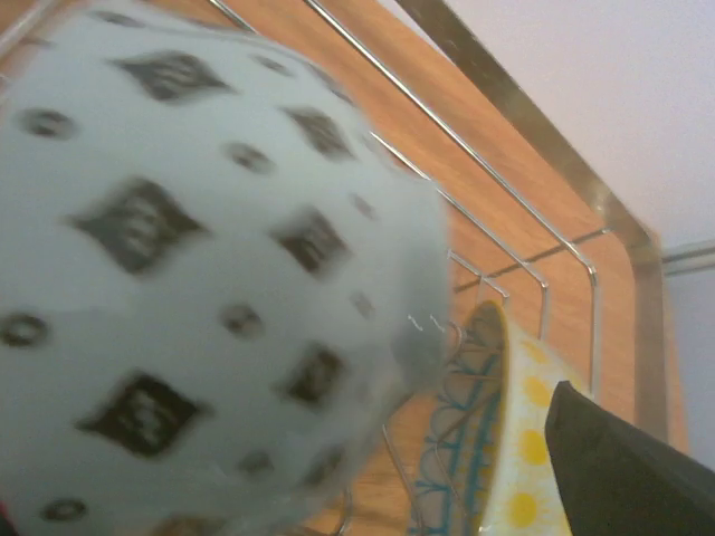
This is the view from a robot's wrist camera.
<question>Less than 0.14 m from the camera: is that where the spot at pixel 416,513 is? Return a boolean.</question>
<answer>False</answer>
<question>does the spot at pixel 631,251 sit closer to the lens than the spot at pixel 455,298 does
Return a boolean.</question>
<answer>True</answer>
<question>I'd like to know which is nearer the camera: the spot at pixel 515,124 or the spot at pixel 637,53.</question>
<answer>The spot at pixel 515,124.</answer>
<question>From where this photo was taken, how far away is the spot at pixel 575,309, in metres? No need to be exact.</question>
<answer>Roughly 0.39 m.</answer>
<question>Please estimate how far the spot at pixel 292,46 lies from the spot at pixel 515,124. Use metres. No need to be exact.</question>
<answer>Roughly 0.15 m.</answer>
